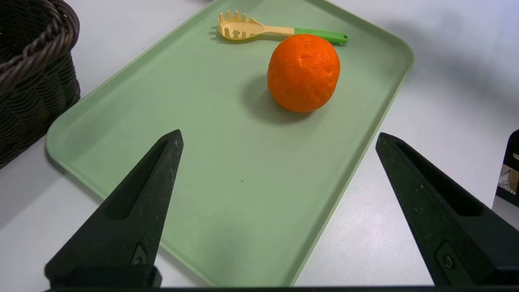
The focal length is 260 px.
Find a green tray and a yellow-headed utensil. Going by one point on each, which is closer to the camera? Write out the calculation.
Green tray: at (271, 158), depth ~ 27.0 cm
Yellow-headed utensil: at (238, 28), depth ~ 34.1 cm
Comparison: 27.0 < 34.1
Answer: green tray
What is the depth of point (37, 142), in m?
0.256
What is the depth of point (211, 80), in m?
0.307
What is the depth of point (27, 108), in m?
0.214
